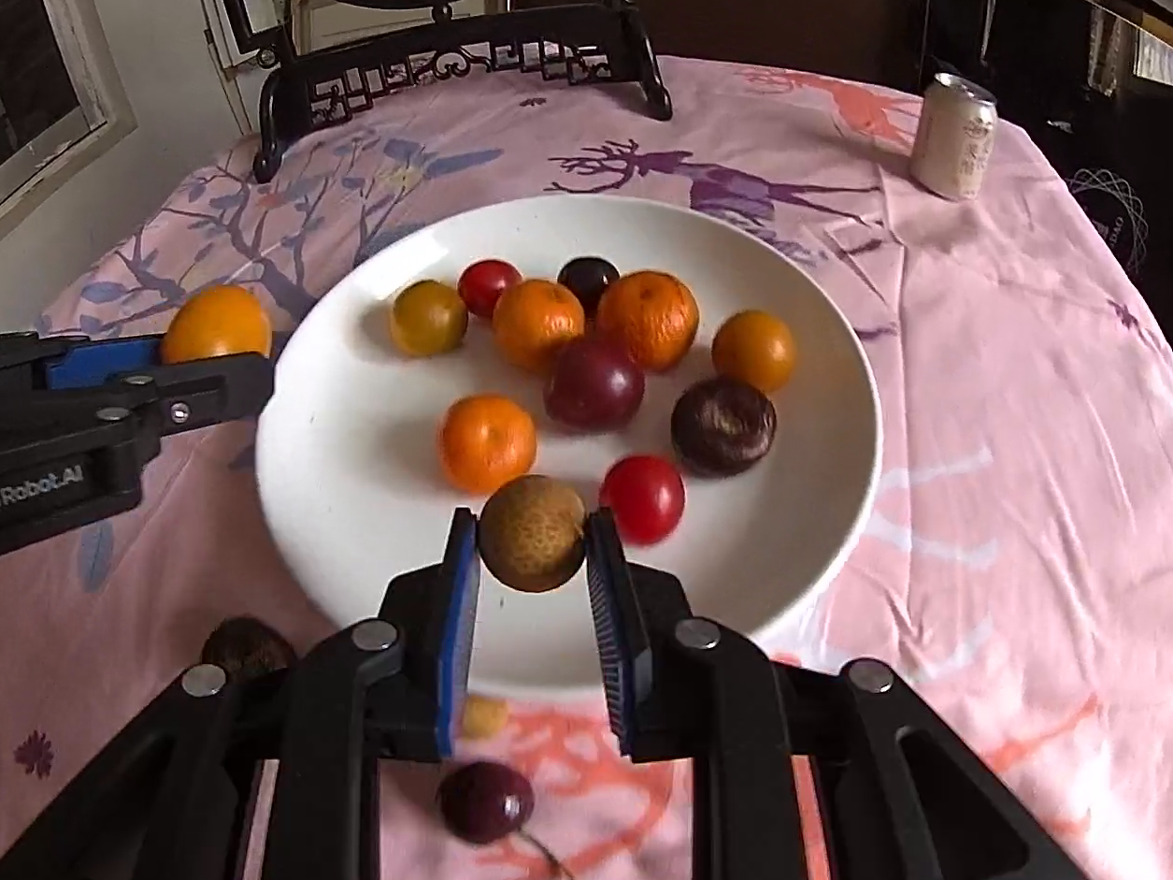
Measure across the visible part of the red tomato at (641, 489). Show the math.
Real span ≈ 3.1 cm
Edges: (622, 459), (669, 535)
Span in pixels = √((669 - 622)² + (535 - 459)²) = 89 px
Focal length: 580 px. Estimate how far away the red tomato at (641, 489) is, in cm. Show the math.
Depth = focal length × real span / span in pixels = 580 × 3.1 / 89 = 20.2 cm
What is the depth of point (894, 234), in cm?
31.3
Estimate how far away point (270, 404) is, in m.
0.227
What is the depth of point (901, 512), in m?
0.197
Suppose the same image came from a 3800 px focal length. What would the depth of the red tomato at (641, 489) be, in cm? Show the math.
Depth = focal length × real span / span in pixels = 3800 × 3.1 / 89 = 132.4 cm
